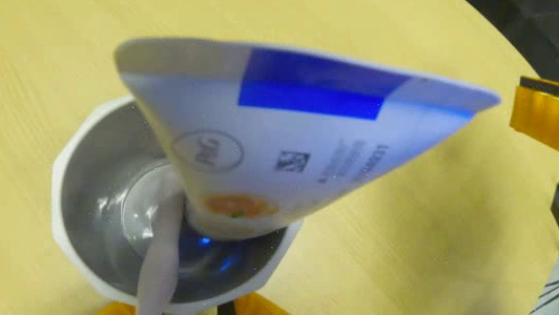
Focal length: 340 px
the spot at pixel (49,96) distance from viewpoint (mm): 189
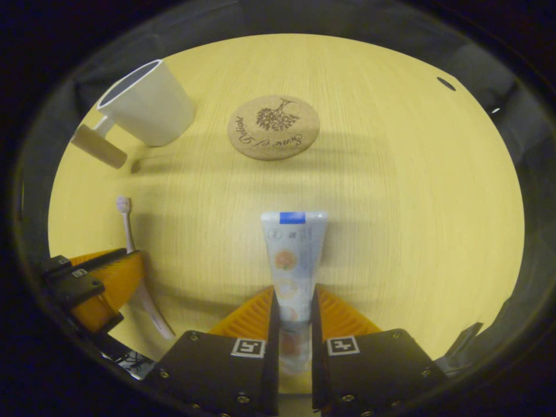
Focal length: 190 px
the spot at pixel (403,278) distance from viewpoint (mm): 134
